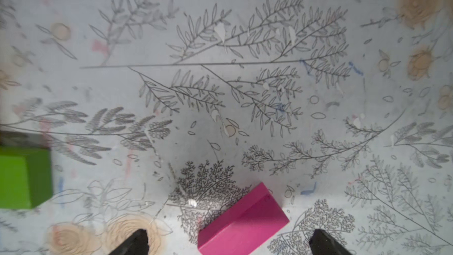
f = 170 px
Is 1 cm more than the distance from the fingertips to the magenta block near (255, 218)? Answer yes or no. No
